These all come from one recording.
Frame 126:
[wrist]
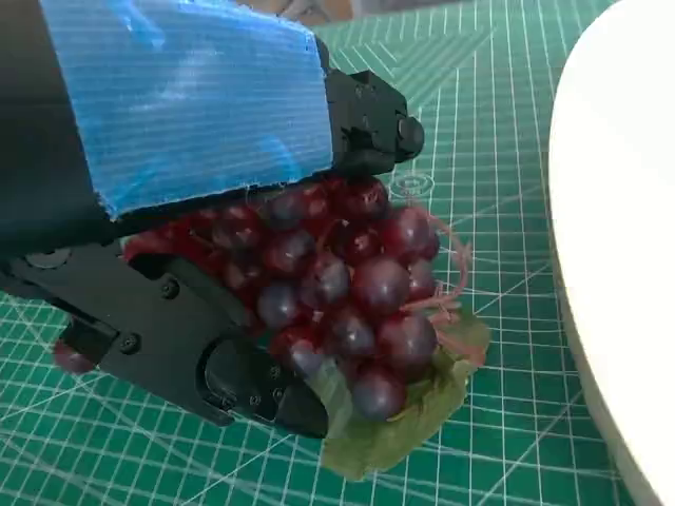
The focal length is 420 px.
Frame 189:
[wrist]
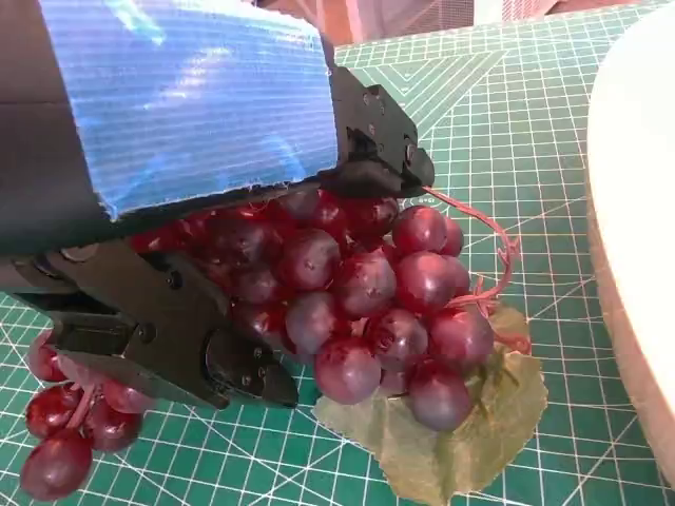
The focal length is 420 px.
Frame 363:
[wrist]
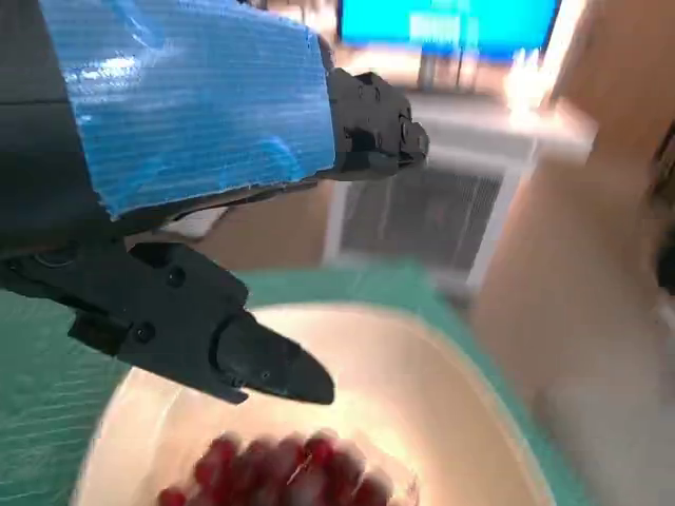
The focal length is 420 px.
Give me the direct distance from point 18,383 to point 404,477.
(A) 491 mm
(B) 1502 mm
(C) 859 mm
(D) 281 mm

D

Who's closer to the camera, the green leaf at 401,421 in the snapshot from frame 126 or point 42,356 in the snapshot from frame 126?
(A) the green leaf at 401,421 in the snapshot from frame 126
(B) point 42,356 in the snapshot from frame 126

A

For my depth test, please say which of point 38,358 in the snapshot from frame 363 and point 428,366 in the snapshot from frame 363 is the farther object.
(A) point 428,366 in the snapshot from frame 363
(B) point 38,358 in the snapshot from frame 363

B

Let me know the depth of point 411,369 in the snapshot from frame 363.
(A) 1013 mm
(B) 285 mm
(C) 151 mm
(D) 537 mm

B

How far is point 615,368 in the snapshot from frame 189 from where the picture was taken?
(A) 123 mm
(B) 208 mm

A

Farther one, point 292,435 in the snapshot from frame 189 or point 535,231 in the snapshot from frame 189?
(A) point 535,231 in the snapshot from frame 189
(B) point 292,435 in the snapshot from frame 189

A

